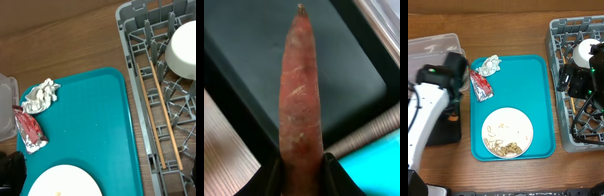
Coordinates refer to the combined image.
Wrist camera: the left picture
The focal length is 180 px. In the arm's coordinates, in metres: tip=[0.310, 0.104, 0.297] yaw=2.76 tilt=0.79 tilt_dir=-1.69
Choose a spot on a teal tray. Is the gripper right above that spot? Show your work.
Teal tray: at (94, 125)
Where the gripper would land: (145, 158)
Offset right in the picture ≈ -0.119 m
Offset up in the picture ≈ 0.075 m
Picture right, in the arm's axes = (cos(yaw), sin(yaw)) = (cos(2.76), sin(2.76)) = (-0.928, 0.372)
Picture up, in the arm's axes = (-sin(yaw), cos(yaw)) = (-0.372, -0.928)
Move = offset right * picture right + offset up * picture up = -0.119 * (-0.928, 0.372) + 0.075 * (-0.372, -0.928) = (0.083, -0.114) m
Target = tip + move = (0.310, 0.104) + (0.083, -0.114) = (0.393, -0.010) m
Length of the move = sqrt(0.083^2 + (-0.114)^2) = 0.141 m
Lined up (within 0.02 m)? 0.141 >= 0.02, so no
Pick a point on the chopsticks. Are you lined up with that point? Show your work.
Chopsticks: at (165, 115)
Where the gripper would land: (145, 158)
Offset right in the picture ≈ 0.047 m
Offset up in the picture ≈ 0.085 m
Picture right, in the arm's axes = (cos(yaw), sin(yaw)) = (cos(2.76), sin(2.76)) = (-0.928, 0.372)
Picture up, in the arm's axes = (-sin(yaw), cos(yaw)) = (-0.372, -0.928)
Move = offset right * picture right + offset up * picture up = 0.047 * (-0.928, 0.372) + 0.085 * (-0.372, -0.928) = (-0.075, -0.061) m
Target = tip + move = (0.310, 0.104) + (-0.075, -0.061) = (0.235, 0.043) m
Length of the move = sqrt((-0.075)^2 + (-0.061)^2) = 0.097 m
Lined up (within 0.02 m)? 0.097 >= 0.02, so no
